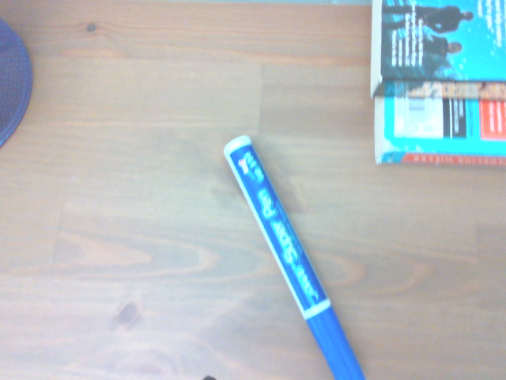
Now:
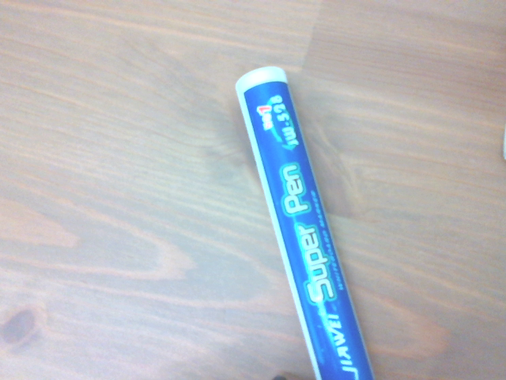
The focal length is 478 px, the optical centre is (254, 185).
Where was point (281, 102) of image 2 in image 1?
[251, 155]
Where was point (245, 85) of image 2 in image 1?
[229, 150]
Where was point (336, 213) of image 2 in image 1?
[292, 212]
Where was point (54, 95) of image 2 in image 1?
[118, 175]
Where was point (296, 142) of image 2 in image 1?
[262, 177]
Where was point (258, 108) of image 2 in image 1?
[239, 161]
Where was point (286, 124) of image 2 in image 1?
[255, 168]
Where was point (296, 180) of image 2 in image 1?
[267, 197]
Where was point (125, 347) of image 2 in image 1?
[191, 310]
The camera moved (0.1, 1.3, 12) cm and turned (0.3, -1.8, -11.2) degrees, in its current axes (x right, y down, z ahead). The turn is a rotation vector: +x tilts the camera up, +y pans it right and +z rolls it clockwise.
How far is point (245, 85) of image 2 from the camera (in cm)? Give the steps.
In image 1: (229, 150)
Lens distortion: small
With the camera's turn undone = (229, 150) rotated by (-0.3, 1.8, 11.2) degrees = (251, 150)
Disparity in y = 150 - 85 = 65 px
Pixels from centre = 150 - 185 = -35 px
Depth = (focal length * move down - pixels from centre * move ahead) / disparity = (478 * 1.3 - (-35) * 12) / 65 = (621.4 - (-420)) / 65 = 1041.4 / 65 = 16.0 cm
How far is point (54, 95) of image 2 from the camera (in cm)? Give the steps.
In image 1: (118, 175)
Lens distortion: small
With the camera's turn undone = (118, 175) rotated by (-0.3, 1.8, 11.2) degrees = (138, 153)
Disparity in x = 138 - 54 = 84 px
Pixels from centre = 138 - 254 = -116 px
Depth = (focal length * move right - pixels from centre * move ahead) / disparity = (478 * 0.1 - (-116) * 12) / 84 = (47.8 - (-1392)) / 84 = 1439.8 / 84 = 17.1 cm
